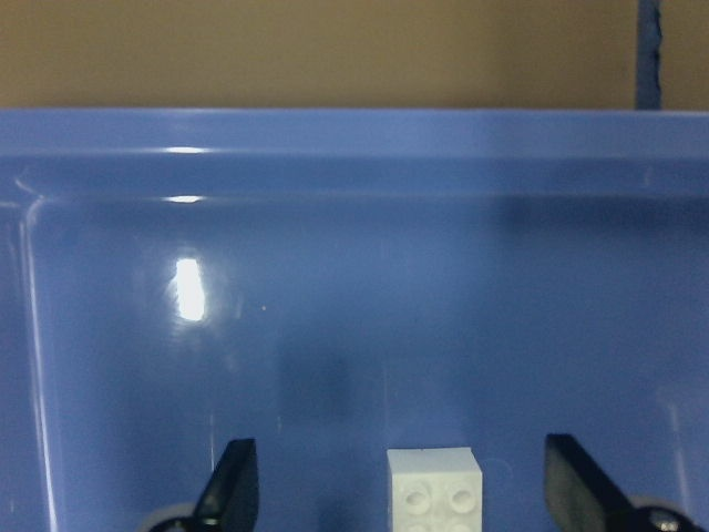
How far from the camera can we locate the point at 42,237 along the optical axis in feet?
0.614

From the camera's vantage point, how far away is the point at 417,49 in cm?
18.5

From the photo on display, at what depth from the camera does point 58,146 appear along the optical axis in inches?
6.14

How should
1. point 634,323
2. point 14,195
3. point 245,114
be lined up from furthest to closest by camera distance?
1. point 634,323
2. point 14,195
3. point 245,114

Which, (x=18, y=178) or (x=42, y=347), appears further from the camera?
(x=42, y=347)

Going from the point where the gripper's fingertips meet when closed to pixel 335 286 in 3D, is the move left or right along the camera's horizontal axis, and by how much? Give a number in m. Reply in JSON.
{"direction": "left", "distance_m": 0.021}

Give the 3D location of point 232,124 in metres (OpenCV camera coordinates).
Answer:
(-0.038, -0.043, 0.156)

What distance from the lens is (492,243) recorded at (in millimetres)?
192

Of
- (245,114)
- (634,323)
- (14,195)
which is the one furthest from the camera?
(634,323)

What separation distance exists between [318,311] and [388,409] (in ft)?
0.153

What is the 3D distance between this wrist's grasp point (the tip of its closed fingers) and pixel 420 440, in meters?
0.042

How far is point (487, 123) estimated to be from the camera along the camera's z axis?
0.514 feet

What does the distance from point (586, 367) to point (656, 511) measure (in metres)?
0.098

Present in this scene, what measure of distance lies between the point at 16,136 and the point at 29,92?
39mm

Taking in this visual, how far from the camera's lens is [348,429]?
199 mm

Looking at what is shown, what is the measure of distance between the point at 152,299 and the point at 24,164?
6.1cm

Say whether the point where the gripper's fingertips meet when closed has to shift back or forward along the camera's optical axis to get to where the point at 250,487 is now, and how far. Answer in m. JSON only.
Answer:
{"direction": "back", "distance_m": 0.021}

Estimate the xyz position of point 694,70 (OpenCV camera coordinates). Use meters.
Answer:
(0.124, -0.073, 0.188)

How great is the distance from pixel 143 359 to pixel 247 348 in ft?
0.129

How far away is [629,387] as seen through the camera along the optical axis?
0.199m

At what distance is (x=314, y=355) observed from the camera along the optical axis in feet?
0.640

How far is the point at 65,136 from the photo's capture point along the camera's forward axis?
0.156m

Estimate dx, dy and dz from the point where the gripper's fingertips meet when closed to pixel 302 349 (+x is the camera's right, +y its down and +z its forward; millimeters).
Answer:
(-33, -27, 35)

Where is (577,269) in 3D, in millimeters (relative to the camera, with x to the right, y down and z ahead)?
(83, 1, 194)

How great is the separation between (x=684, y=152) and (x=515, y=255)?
6.2 cm

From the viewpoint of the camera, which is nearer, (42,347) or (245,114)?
(245,114)
